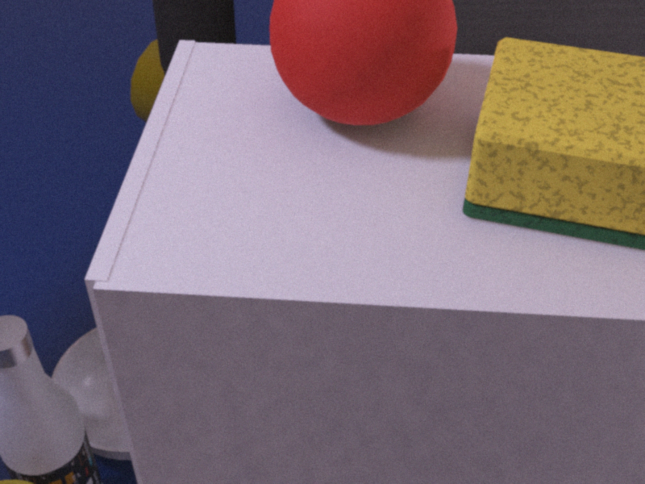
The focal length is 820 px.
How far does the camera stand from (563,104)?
0.936 ft

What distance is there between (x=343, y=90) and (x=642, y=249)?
120 mm

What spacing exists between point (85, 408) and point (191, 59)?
18.04 inches

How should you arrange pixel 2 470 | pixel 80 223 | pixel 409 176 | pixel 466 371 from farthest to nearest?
1. pixel 80 223
2. pixel 2 470
3. pixel 409 176
4. pixel 466 371

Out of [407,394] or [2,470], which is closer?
[407,394]

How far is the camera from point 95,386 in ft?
2.484

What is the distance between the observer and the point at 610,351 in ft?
0.890

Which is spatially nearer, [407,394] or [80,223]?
[407,394]

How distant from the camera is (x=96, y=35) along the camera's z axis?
1271 mm

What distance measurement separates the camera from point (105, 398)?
0.756m

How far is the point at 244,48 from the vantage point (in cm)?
38.4

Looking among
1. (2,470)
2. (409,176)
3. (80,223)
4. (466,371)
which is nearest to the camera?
(466,371)

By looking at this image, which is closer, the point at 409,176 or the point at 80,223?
the point at 409,176

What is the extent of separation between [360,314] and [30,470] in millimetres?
396

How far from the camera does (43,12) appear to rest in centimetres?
132.4

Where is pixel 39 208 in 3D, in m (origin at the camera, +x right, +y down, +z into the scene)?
(-0.333, -0.039, 0.963)

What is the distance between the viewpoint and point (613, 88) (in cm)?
29.3

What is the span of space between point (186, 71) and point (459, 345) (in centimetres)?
18.1

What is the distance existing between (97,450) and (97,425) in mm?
68

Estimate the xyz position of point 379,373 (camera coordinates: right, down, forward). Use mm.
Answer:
(20, 46, 287)

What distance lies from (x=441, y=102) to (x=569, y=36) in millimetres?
289

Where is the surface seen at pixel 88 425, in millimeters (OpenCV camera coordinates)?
(-208, 163, 726)

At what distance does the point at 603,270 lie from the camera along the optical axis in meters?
0.277
